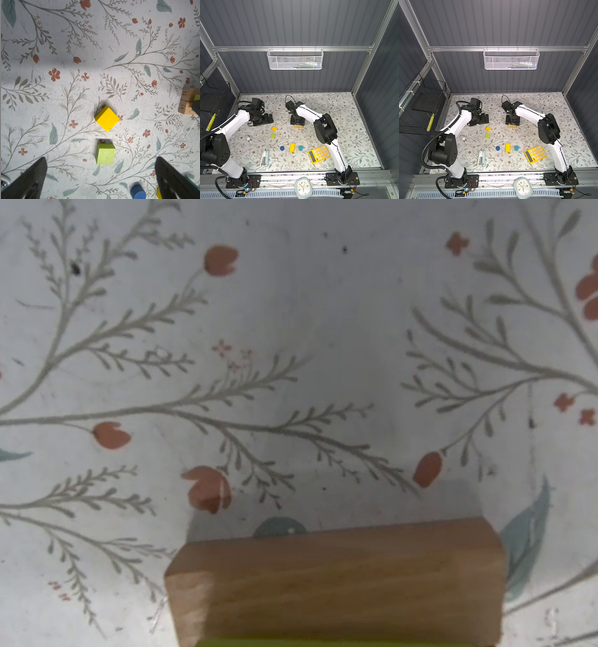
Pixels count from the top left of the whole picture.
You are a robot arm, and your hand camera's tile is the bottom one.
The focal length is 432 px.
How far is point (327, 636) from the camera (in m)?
0.10
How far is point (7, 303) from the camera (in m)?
0.09
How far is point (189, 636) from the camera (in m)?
0.10
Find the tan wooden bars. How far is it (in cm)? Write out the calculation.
Position in the image: (338, 582)
Edges: (167, 594), (505, 583)
Span in the image = √((505 - 167)² + (594 - 583)²) = 338 px
True span ≈ 7.5 cm
Depth = focal length × true span / span in the image = 432 × 7.5 / 338 = 9.6 cm
